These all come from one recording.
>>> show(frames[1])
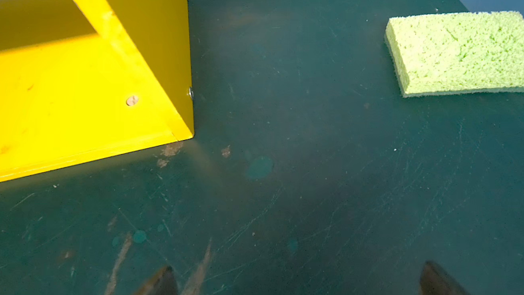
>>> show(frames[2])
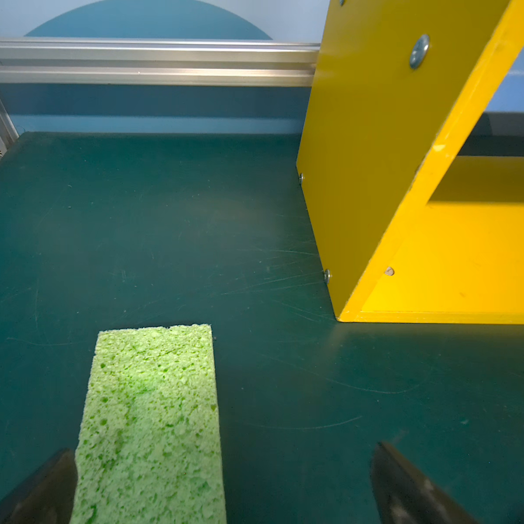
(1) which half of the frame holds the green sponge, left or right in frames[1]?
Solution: right
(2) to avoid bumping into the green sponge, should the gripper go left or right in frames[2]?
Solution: right
